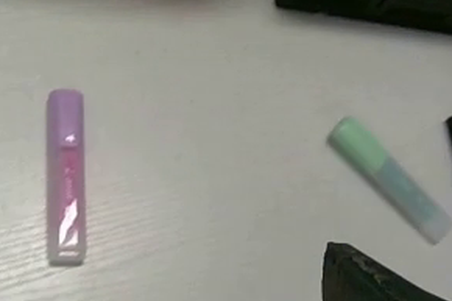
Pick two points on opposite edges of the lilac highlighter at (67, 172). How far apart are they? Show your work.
True size ≈ 11.8 cm
Opposite edges: (67, 89), (67, 265)
Apparent size = 265 − 89 = 176 px
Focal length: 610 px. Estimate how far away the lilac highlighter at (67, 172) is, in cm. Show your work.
Distance = focal length × true size ÷ apparent size = 610 × 11.8 ÷ 176 = 40.9 cm
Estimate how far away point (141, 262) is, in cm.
40.3
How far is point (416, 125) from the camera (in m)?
0.508
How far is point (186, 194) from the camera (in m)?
0.429
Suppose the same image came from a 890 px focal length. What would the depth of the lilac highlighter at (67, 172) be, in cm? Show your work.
Distance = focal length × true size ÷ apparent size = 890 × 11.8 ÷ 176 = 59.7 cm
